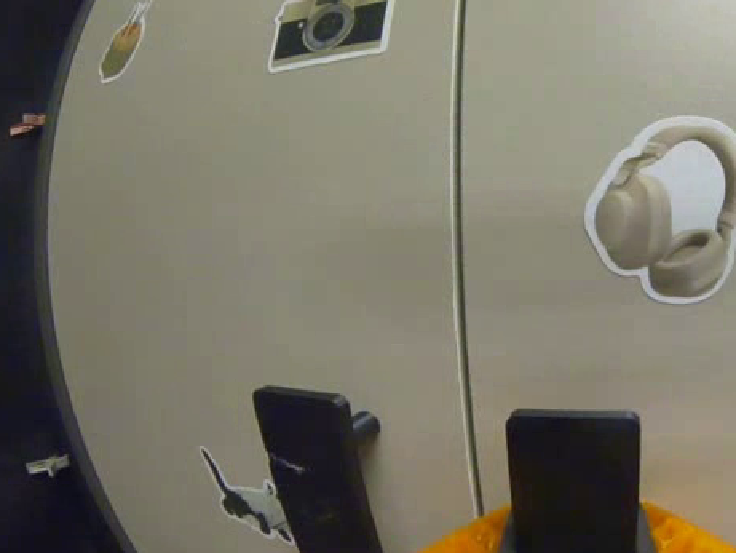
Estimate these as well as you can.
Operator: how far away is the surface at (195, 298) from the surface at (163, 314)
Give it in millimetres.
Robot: Roughly 27 millimetres.
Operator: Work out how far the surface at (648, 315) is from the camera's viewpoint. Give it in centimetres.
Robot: The camera is 11.8 centimetres from the surface at (648, 315).
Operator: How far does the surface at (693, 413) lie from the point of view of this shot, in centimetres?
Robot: I'd estimate 11.3 centimetres.
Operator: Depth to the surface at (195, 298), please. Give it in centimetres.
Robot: That's 20.4 centimetres.
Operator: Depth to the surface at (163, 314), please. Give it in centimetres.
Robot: That's 21.9 centimetres.
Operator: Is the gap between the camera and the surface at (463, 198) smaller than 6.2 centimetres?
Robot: no
